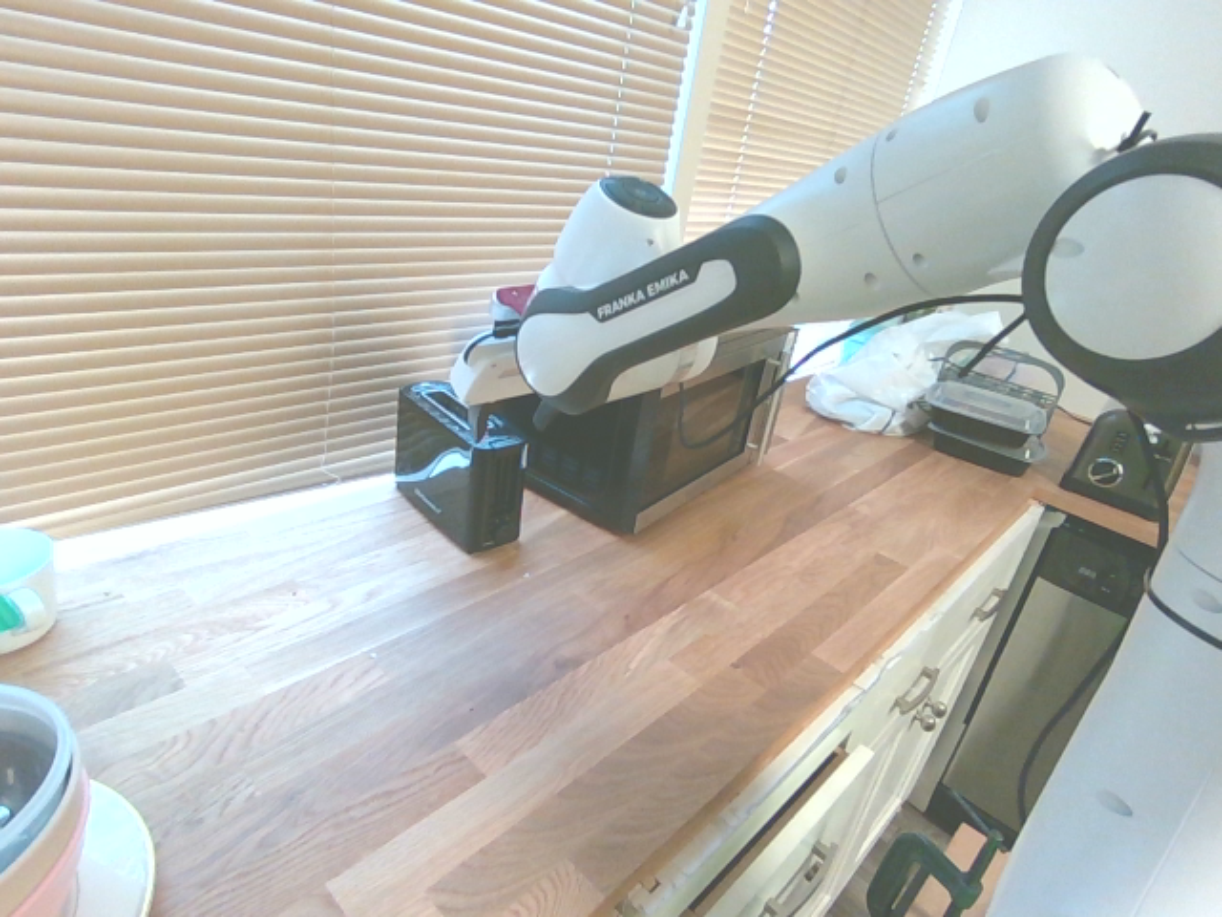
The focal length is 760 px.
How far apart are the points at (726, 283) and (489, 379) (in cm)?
32.1
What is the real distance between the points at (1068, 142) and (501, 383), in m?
0.511
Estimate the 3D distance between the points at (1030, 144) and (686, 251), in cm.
19.5
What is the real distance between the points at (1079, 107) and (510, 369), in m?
0.503
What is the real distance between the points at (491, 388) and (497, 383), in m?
0.009
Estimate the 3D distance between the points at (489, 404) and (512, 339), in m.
0.095
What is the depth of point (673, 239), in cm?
62.9
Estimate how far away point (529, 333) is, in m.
0.580
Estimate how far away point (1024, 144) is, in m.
0.367
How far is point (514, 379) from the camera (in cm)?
75.4
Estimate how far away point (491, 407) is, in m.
0.796
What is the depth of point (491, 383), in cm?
73.7
